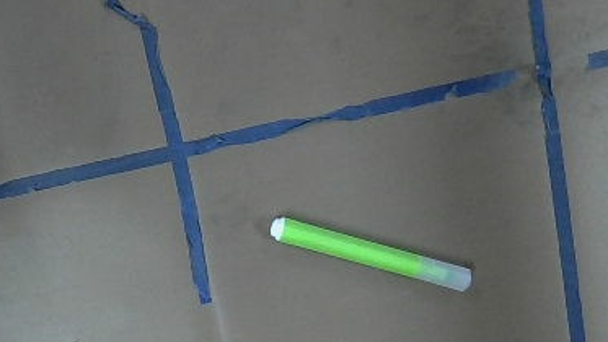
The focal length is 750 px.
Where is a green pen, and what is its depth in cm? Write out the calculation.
Pixel: (313, 238)
Edge pixels: (271, 226), (470, 282)
Size in pixels = sqrt((470 - 271)^2 + (282 - 226)^2) = 207 px
Real size ≈ 13.7 cm
Distance = focal length * real size / size in pixels = 750 * 13.7 / 207 = 49.6 cm
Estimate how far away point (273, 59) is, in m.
0.476
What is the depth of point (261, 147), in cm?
48.5
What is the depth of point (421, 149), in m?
0.487
